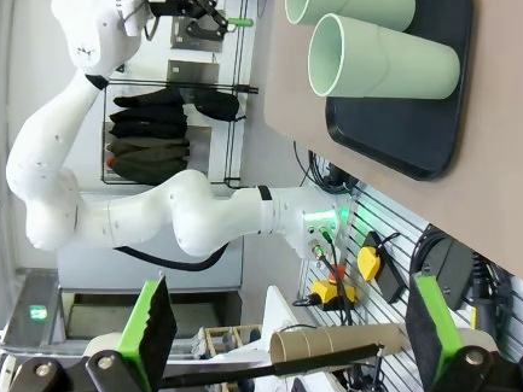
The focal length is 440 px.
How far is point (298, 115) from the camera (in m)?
0.94
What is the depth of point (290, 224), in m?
1.01
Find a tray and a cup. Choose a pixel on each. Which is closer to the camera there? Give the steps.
Tray: pixel (406, 134), depth ≈ 57.4 cm
Cup: pixel (358, 58), depth ≈ 41.3 cm
Comparison: 41.3 < 57.4
Closer to the camera: cup
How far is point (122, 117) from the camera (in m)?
3.90
